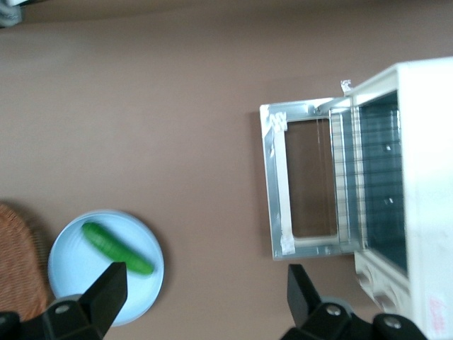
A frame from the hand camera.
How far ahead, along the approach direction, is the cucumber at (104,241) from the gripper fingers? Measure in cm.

~34.4 centimeters

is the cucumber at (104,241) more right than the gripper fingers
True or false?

false

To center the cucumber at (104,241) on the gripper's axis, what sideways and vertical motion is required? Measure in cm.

left by 22.9 centimeters and down by 12.6 centimeters

